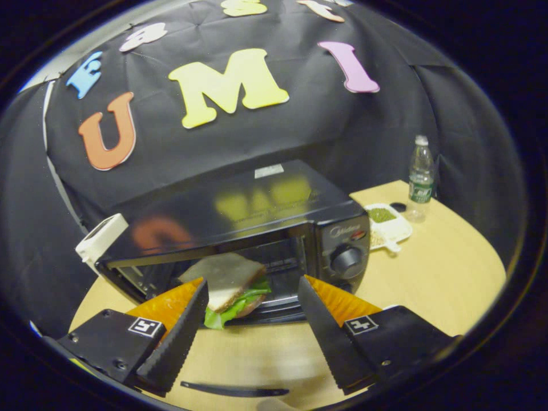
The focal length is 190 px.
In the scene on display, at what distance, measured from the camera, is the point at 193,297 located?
0.103 meters

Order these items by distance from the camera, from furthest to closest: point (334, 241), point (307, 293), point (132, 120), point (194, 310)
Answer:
point (132, 120)
point (334, 241)
point (307, 293)
point (194, 310)

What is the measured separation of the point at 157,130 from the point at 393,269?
0.749m

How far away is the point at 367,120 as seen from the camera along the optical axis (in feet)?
1.747

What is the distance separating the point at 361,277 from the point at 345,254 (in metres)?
0.061

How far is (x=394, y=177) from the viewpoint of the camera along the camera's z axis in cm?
62.1

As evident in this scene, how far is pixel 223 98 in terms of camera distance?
468mm

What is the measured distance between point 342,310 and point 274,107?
1.945ft

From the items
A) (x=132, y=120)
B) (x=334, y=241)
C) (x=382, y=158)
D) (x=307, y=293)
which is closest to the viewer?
(x=307, y=293)

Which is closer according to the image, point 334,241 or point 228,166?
point 334,241

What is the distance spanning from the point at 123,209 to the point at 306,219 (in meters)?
0.750

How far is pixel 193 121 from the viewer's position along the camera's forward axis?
476 mm

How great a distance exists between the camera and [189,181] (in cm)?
55.4

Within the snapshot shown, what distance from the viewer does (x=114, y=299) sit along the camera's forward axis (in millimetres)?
310

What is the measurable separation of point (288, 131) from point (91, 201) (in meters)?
0.906

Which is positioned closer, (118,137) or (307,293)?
(307,293)

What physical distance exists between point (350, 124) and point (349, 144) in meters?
0.081

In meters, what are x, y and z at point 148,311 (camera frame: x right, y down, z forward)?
(-0.071, 0.072, 0.072)

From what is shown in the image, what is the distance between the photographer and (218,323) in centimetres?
21.2

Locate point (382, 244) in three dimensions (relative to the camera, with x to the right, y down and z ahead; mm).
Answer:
(220, 84, 316)

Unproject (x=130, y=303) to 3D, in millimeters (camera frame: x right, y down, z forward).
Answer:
(-359, 295, 299)

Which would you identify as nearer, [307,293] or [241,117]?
[307,293]

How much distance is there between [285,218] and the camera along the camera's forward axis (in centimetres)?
16.9
